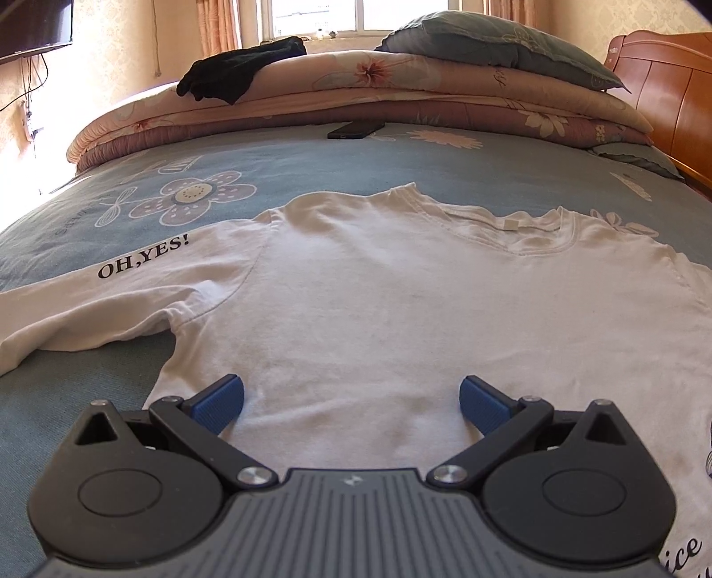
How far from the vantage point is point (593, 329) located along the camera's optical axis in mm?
176

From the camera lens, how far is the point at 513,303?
19.9 cm

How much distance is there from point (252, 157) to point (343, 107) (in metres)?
0.366

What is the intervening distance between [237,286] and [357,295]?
0.077 metres

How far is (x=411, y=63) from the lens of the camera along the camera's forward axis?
2.136 feet

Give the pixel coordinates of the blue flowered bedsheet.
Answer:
(66, 400)

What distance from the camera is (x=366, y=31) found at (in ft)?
5.811

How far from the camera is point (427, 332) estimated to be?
179mm

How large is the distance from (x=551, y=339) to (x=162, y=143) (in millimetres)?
1022

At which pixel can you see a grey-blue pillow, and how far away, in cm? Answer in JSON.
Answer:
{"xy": [503, 40], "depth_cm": 55.7}

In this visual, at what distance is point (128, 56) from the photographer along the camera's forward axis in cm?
129.0

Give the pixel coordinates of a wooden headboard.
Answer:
(668, 98)

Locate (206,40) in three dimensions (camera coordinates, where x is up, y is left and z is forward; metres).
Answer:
(1.839, 1.032, 1.639)

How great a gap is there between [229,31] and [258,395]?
252.1cm

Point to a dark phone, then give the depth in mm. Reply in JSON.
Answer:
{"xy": [356, 129], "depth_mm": 632}

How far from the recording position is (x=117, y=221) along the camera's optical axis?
0.337 m

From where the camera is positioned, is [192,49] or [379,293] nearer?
[379,293]

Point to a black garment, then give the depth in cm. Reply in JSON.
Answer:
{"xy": [235, 71], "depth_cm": 62.0}

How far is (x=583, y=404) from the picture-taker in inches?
5.31

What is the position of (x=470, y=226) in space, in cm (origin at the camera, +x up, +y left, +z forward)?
(6.5, -10.5, 27.7)

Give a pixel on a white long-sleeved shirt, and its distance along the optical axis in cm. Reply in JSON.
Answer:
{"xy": [400, 303], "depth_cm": 19.8}

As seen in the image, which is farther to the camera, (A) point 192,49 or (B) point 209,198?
(A) point 192,49

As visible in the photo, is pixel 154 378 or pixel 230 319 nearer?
pixel 154 378
